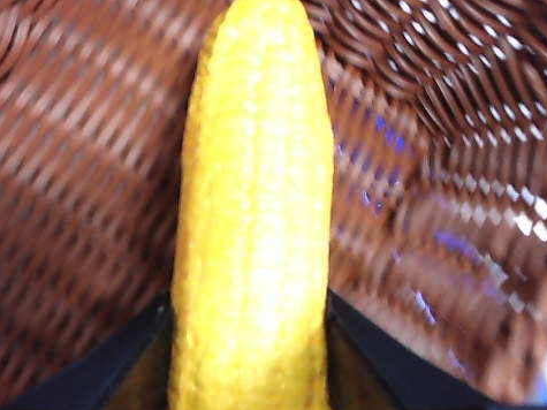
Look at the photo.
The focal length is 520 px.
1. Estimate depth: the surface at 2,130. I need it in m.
0.171 meters
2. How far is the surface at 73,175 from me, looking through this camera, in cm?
17.1 centimeters
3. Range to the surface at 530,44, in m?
0.168 meters
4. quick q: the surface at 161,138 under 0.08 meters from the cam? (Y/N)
N
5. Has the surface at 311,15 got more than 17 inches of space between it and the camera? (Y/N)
N
